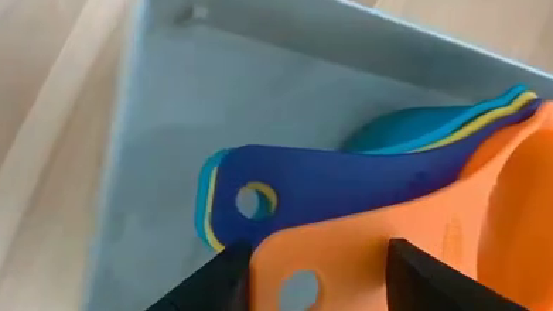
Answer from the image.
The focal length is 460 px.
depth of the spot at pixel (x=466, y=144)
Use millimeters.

Its depth is about 127 mm.

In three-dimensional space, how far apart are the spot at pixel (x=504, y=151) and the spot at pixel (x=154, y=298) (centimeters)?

Somewhere around 12.5 cm.

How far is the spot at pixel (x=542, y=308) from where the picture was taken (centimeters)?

About 13.2 cm.

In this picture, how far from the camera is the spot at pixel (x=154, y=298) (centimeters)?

I'd say 16.4 cm.

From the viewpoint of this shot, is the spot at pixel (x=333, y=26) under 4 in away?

no

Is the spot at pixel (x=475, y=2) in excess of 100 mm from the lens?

yes

